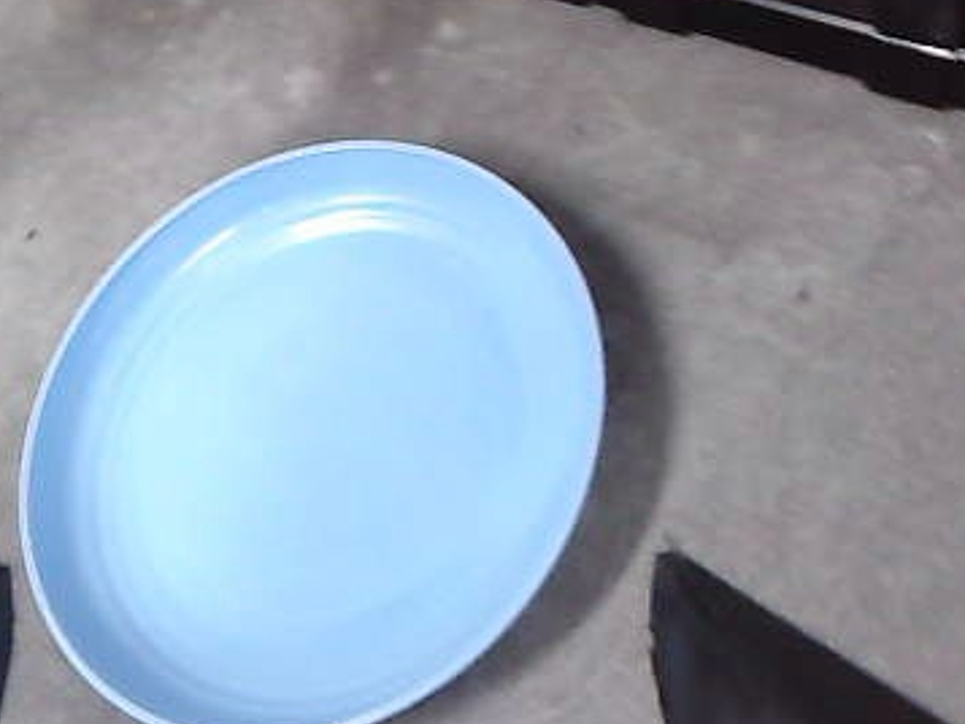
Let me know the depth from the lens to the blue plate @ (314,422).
Close to 39.5 cm.

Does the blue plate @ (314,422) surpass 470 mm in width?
No.

